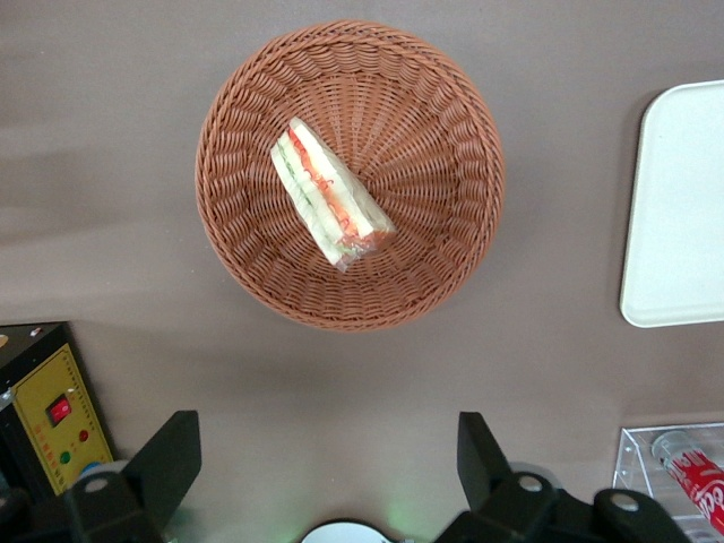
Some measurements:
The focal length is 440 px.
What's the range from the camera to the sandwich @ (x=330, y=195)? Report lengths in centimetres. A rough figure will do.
37 cm.

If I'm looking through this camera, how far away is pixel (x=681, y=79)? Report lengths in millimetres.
426 mm.

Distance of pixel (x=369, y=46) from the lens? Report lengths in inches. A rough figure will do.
15 in.

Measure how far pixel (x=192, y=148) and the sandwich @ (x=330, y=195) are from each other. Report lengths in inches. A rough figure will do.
7 in.

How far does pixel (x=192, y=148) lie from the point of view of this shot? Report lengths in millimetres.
456 mm.

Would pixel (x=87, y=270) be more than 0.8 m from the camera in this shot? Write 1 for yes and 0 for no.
0

